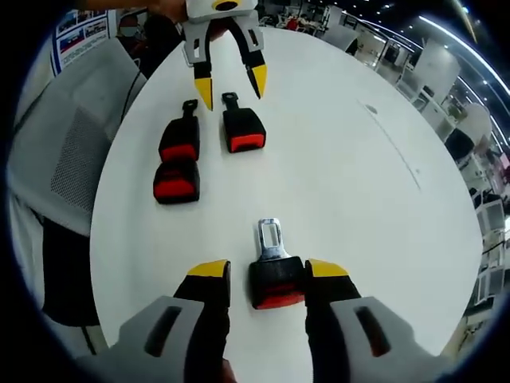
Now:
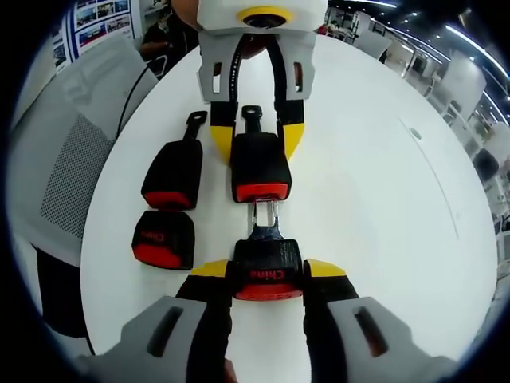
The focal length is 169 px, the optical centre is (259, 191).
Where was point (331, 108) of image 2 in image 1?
[293, 91]
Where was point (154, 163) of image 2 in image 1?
[166, 131]
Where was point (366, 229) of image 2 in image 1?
[324, 167]
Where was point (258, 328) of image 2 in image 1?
[254, 238]
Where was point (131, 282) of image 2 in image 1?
[146, 224]
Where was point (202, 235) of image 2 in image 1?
[204, 177]
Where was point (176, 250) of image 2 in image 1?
[189, 179]
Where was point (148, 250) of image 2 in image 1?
[167, 184]
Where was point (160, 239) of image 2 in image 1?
[176, 173]
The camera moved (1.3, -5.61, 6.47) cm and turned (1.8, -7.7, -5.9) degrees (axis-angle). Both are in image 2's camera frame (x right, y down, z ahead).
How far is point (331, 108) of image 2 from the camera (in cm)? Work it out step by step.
Same point in image 1: (293, 91)
Lens distortion: too large to triangulate
Depth ≈ 26.4 cm
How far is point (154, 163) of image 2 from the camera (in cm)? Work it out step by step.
Same point in image 1: (166, 131)
Lens distortion: too large to triangulate
Depth ≈ 13.9 cm
